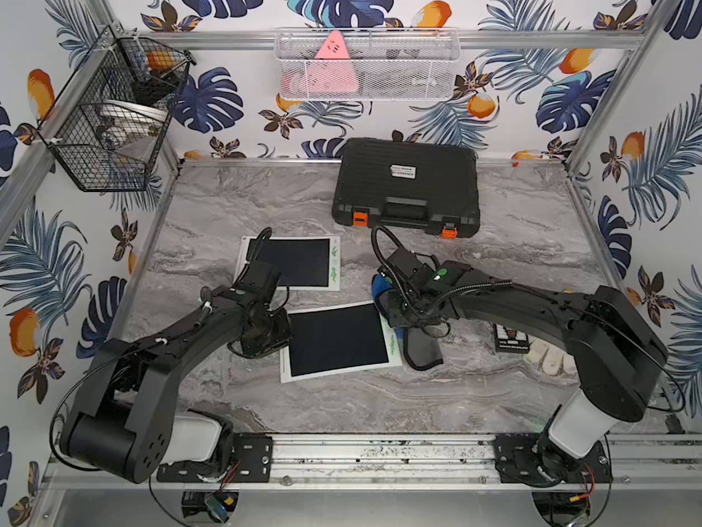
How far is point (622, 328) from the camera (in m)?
0.506
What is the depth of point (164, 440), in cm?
46.1
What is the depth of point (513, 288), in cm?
56.3
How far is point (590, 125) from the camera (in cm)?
114.3
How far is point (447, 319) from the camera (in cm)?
64.1
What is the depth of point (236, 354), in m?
0.716
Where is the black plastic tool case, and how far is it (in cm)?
(394, 183), 110.9 cm
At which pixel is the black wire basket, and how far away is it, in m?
(109, 131), 0.847 m
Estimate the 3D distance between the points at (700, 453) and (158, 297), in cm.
114.1
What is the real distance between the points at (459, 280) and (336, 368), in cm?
37.4
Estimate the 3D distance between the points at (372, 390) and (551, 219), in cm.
65.8
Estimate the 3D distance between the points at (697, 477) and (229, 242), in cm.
106.1
